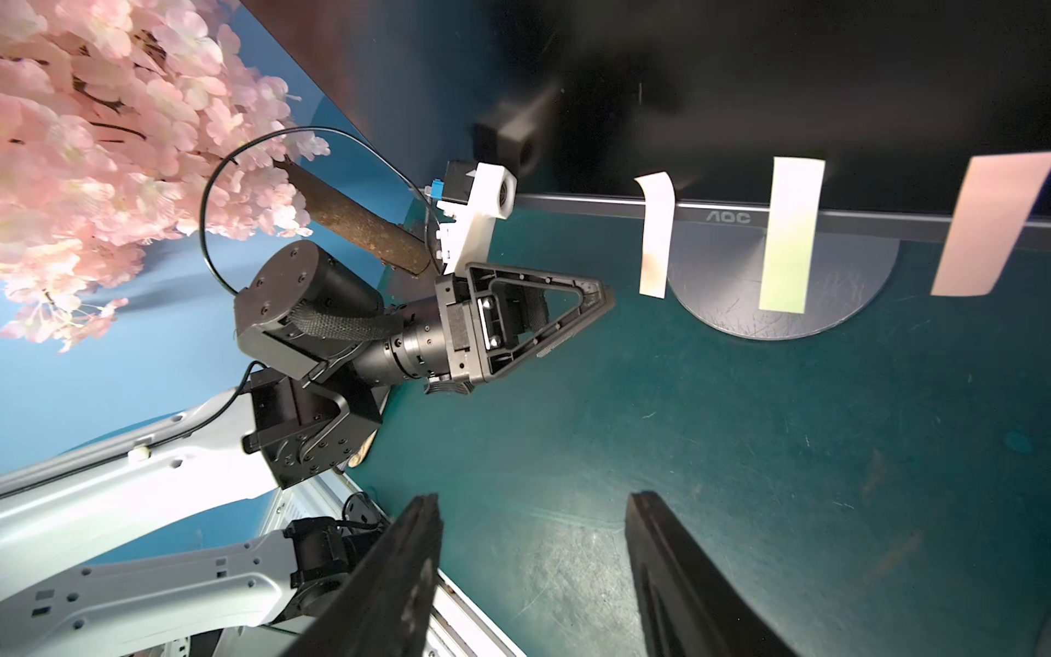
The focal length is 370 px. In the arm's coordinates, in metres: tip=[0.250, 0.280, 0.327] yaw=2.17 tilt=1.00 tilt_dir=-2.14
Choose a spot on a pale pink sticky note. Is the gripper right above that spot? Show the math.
Pale pink sticky note: pixel (654, 238)
Where the gripper would land: (703, 500)
Error right in the picture ≈ 0.023 m, ignoring height (the point only appears left of the landing spot because of the viewpoint)
Error up in the picture ≈ 0.145 m
Picture right, in the arm's axes = (cos(yaw), sin(yaw)) = (cos(2.17), sin(2.17)) = (-0.564, 0.826)
Picture up, in the arm's axes = (-sin(yaw), cos(yaw)) = (-0.826, -0.564)
Move = error right × picture right + error up × picture up = 0.023 × (-0.564, 0.826) + 0.145 × (-0.826, -0.564) = (-0.133, -0.063) m
New position = tip + move = (0.250, 0.280) + (-0.133, -0.063) = (0.117, 0.217) m
Length of the move = √((-0.133)² + (-0.063)²) = 0.147 m
Lined up (within 0.02 m)? 0.147 ≥ 0.02, so no
